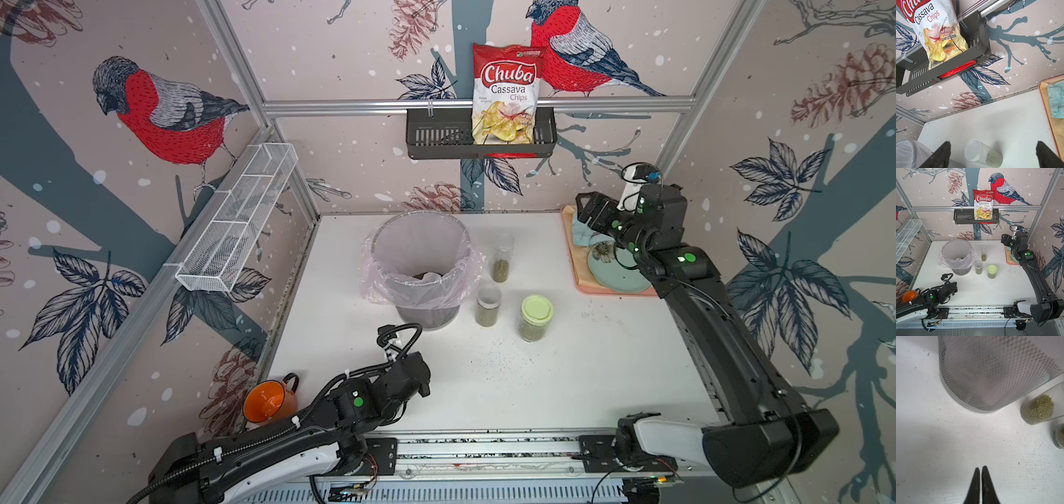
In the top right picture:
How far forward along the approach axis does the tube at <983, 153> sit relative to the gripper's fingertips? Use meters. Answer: 0.135 m
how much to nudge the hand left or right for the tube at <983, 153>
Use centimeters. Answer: 2.9 cm to the left
